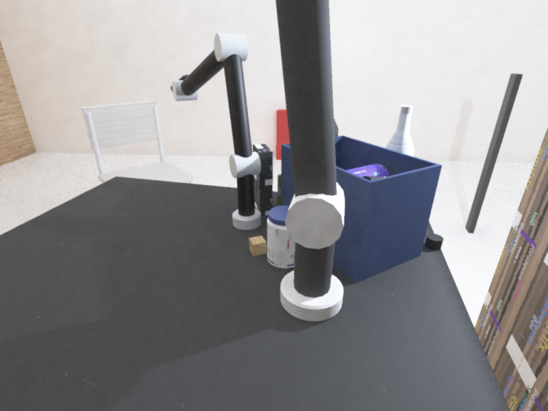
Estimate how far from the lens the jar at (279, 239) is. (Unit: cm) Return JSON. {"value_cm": 66.0}
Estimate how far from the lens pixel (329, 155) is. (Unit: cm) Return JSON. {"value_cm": 46.4}
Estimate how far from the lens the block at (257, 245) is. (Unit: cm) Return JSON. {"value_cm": 73.2}
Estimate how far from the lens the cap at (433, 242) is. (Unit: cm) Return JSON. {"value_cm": 75.5}
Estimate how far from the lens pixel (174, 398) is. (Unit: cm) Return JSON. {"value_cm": 43.5}
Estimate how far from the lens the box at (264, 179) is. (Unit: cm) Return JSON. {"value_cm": 87.9}
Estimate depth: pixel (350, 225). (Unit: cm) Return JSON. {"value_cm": 63.1}
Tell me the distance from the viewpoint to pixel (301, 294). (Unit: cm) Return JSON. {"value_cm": 57.0}
